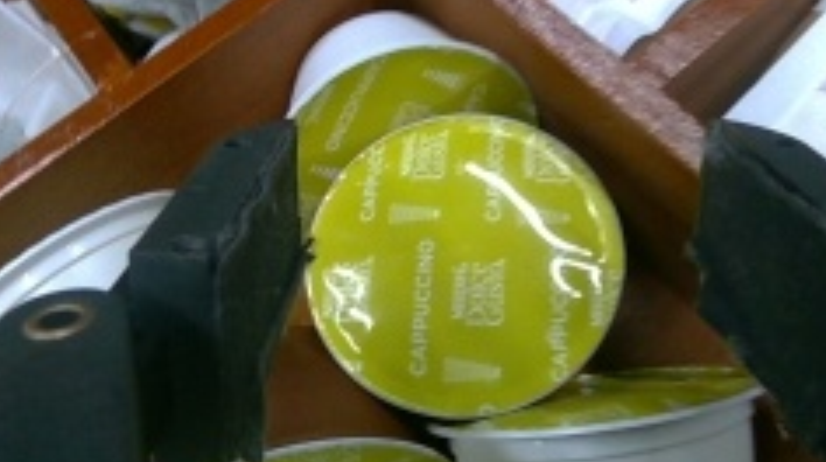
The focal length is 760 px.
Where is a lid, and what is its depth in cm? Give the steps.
Location: (467, 239)
Edge pixels: (465, 117), (465, 414)
Span in the image = 414 − 117 = 297 px
True span ≈ 5.1 cm
Distance = focal length × true span / span in the image = 760 × 5.1 / 297 = 13.1 cm
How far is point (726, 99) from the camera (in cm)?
13.7
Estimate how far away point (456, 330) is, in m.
0.120
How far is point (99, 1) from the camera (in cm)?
15.4
